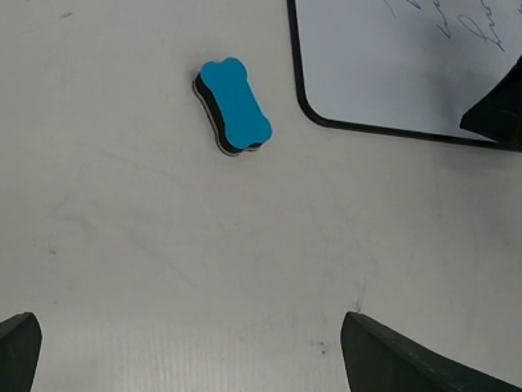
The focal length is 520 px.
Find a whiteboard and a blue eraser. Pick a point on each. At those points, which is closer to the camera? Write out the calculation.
Whiteboard: at (411, 27), depth ≈ 50.1 cm
Blue eraser: at (222, 87), depth ≈ 40.1 cm
Comparison: 40.1 < 50.1
Closer to the camera: blue eraser
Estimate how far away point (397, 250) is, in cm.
43.3
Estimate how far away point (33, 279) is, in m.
0.336
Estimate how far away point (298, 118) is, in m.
0.433
